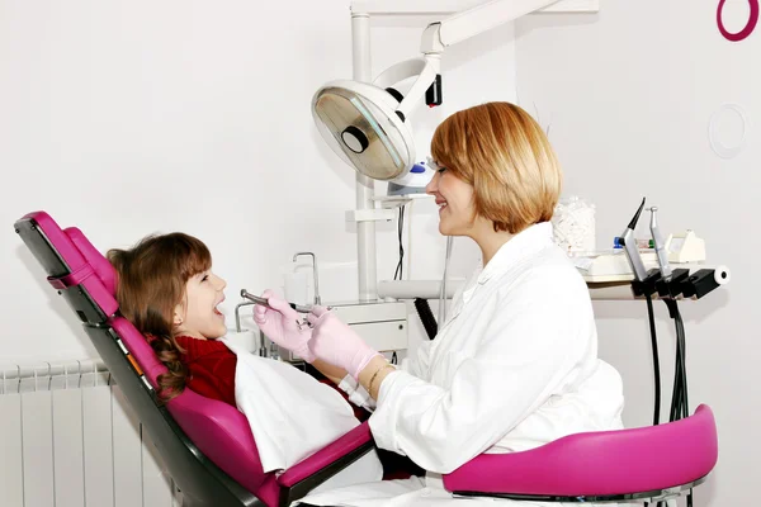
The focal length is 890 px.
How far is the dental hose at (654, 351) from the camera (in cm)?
206.1
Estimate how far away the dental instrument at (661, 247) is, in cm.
189.0
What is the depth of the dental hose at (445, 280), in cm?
230.8
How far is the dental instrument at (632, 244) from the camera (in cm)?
189.0
